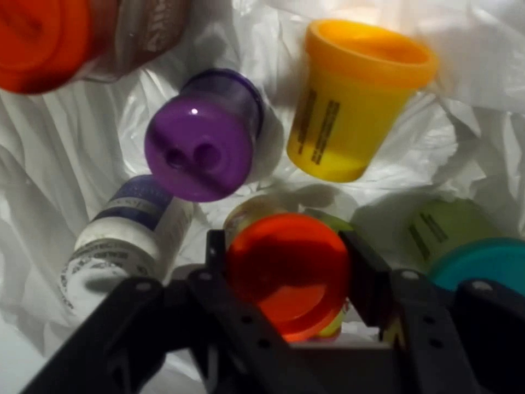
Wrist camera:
(1) Where would the orange-lidded cup at pixel (350, 103) land, top or bottom, once the image is given a quarter-turn clockwise?
Solution: bottom
(2) Which is nearer to bumping into the bottom border of the picture: the white bottle at pixel (127, 235) or the orange-lidded cup at pixel (350, 103)?
Solution: the white bottle
(3) After trading the spots of the orange-lidded cup at pixel (350, 103) and the purple cup at pixel (205, 140), which way would the purple cup at pixel (205, 140) have moved in the picture, left or right?
Solution: right
(4) To tow the white bottle at pixel (127, 235) closer to the centre of the photo, which side of it should the rope be tied to, right or left?
Solution: right
